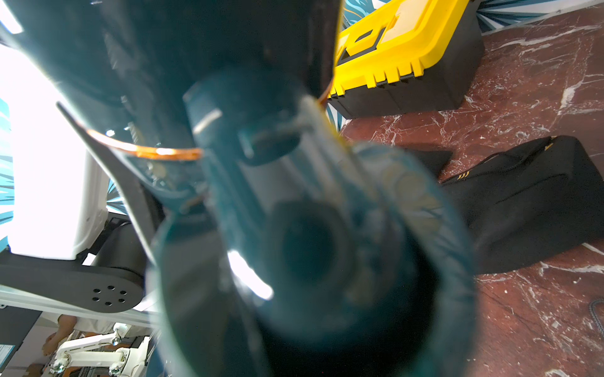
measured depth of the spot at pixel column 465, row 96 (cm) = 42.7
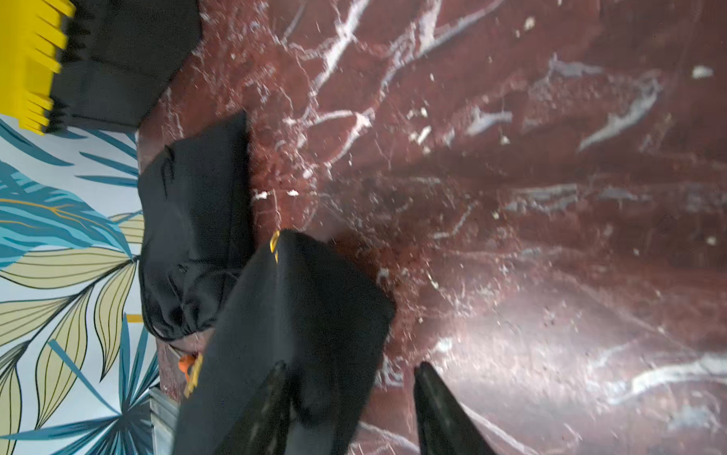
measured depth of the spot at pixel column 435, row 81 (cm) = 18.5
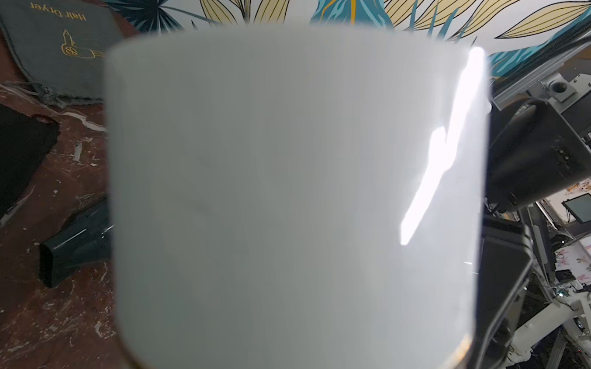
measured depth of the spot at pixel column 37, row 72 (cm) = 42.8
